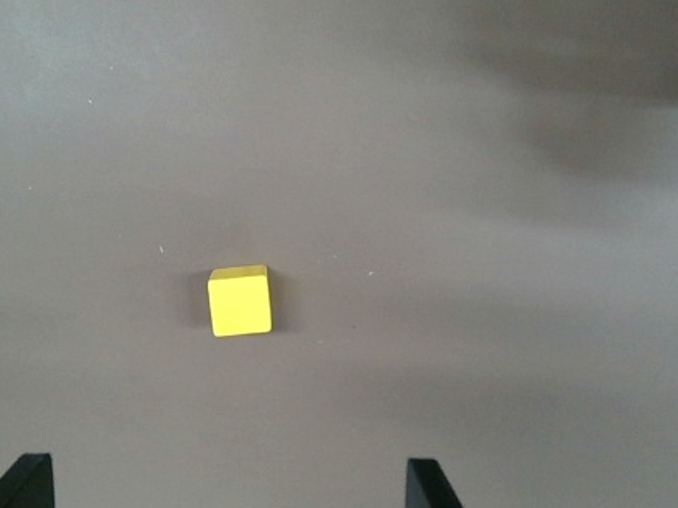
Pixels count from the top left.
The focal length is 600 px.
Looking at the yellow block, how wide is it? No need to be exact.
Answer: I'd say 0.05 metres.
